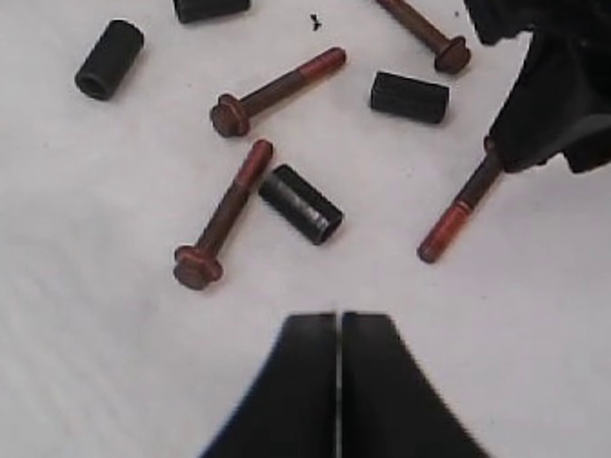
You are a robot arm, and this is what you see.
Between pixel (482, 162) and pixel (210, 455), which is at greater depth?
pixel (482, 162)

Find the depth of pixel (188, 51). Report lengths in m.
around 0.406 m

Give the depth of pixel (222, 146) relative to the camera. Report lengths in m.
around 0.387 m

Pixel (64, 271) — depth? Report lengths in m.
around 0.353 m

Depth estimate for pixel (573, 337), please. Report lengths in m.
around 0.368 m

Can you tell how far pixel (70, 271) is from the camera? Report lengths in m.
around 0.353 m

